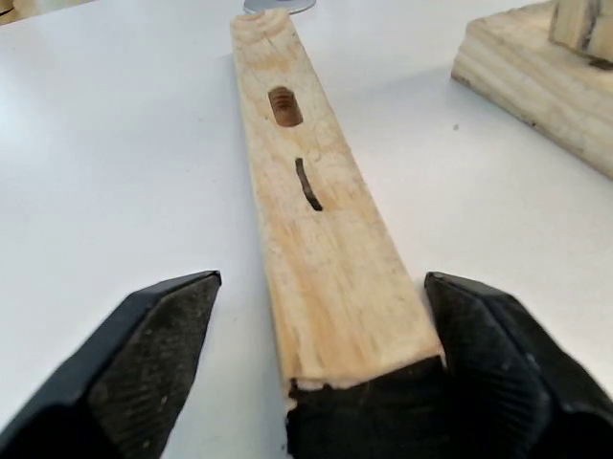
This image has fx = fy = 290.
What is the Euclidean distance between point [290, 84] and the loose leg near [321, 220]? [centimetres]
Roughly 7.4 cm.
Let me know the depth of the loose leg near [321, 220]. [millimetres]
Approximately 85 mm.
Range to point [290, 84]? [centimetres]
12.4 cm or so.
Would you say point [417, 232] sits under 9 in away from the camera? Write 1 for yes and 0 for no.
1
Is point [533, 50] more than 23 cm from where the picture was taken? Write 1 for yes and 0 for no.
0
